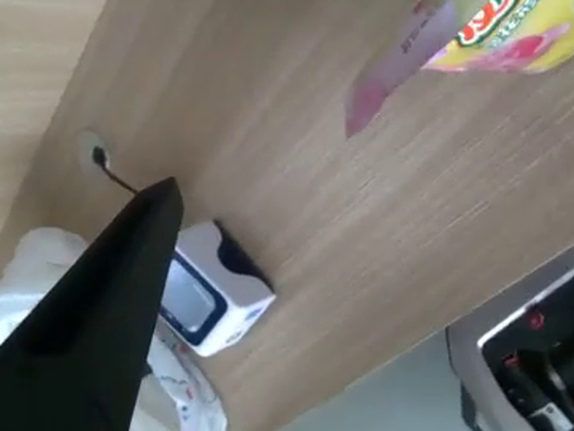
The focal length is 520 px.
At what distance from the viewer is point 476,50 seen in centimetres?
29.0

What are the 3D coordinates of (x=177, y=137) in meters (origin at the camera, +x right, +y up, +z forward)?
(-0.116, 0.084, 0.575)

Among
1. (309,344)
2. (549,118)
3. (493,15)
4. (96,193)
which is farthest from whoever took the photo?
(96,193)

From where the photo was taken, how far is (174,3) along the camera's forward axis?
541 mm

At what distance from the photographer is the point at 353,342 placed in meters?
0.497

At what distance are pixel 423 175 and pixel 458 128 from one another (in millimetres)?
49

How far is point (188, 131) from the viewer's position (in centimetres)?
56.4

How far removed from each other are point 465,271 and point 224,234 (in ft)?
0.854

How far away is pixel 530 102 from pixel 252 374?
0.402 meters

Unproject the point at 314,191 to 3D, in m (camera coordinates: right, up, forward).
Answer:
(0.027, 0.023, 0.491)

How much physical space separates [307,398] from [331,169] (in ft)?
0.803

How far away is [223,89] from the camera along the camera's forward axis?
0.528 m

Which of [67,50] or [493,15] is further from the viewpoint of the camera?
[67,50]

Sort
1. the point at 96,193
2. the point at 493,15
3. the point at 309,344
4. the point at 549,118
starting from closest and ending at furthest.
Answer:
the point at 493,15 → the point at 549,118 → the point at 309,344 → the point at 96,193

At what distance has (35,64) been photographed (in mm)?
585

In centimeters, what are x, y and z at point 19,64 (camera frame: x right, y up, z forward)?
(-27.7, 15.9, 57.5)

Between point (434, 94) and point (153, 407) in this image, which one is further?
point (153, 407)

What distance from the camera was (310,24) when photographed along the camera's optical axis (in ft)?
1.507

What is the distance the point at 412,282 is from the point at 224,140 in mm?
237

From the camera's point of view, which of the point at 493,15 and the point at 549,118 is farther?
the point at 549,118

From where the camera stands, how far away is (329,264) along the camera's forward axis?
497 mm

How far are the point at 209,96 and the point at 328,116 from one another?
140mm

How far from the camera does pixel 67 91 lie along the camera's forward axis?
0.660m
